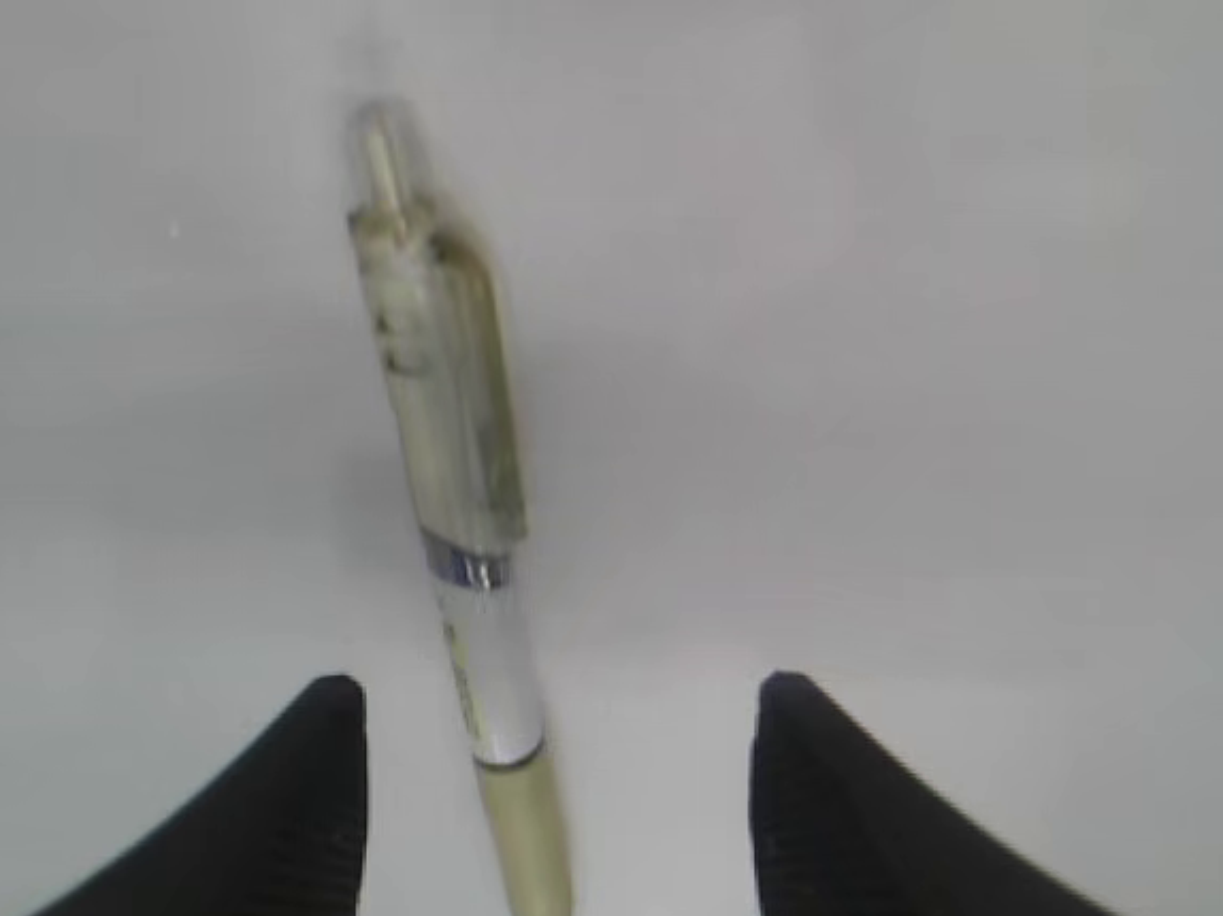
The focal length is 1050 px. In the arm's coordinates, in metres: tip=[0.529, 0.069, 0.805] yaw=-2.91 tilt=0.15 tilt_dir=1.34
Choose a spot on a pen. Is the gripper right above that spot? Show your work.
Pen: pixel (425, 277)
Going straight down, the gripper lands at: (576, 570)
Offset right in the image ≈ -0.019 m
Offset up in the image ≈ 0.046 m
Image right, in the arm's axes = (cos(yaw), sin(yaw)) = (cos(-2.91), sin(-2.91)) = (-0.973, -0.230)
Image up, in the arm's axes = (-sin(yaw), cos(yaw)) = (0.230, -0.973)
Move = offset right · image right + offset up · image up = -0.019 · (-0.973, -0.230) + 0.046 · (0.230, -0.973) = (0.029, -0.040) m
Target = tip + move = (0.529, 0.069) + (0.029, -0.040) = (0.558, 0.029) m
Distance to move = √(0.029² + (-0.040)²) = 0.049 m
Lined up (within 0.02 m)? 0.049 ≥ 0.02, so no
